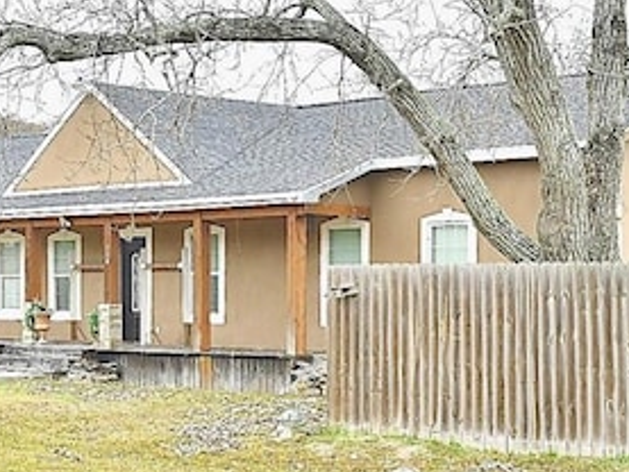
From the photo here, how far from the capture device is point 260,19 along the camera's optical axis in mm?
13879

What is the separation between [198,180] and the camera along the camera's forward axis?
2188 centimetres

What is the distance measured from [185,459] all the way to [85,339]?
1215 cm

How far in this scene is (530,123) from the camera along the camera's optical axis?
14035mm

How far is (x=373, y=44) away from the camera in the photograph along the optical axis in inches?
556

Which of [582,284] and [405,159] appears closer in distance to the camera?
[582,284]

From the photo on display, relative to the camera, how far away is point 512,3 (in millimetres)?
12974

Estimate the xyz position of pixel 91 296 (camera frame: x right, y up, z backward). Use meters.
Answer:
(-3.89, -1.05, -24.63)

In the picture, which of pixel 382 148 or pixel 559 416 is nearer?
pixel 559 416

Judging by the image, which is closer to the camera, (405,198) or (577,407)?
(577,407)

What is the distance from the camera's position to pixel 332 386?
14.0 meters

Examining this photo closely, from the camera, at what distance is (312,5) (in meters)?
14.1

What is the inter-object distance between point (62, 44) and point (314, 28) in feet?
8.10

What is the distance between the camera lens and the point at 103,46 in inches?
535

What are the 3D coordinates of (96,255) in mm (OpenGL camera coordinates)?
(-3817, -338, -24684)

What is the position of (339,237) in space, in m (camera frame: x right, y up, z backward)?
(0.37, -0.02, -21.20)

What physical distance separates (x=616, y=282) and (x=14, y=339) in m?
15.7

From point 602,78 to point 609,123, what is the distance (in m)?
0.46

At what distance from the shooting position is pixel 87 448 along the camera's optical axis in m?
13.5

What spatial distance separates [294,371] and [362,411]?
231 inches

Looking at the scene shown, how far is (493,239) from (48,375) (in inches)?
407
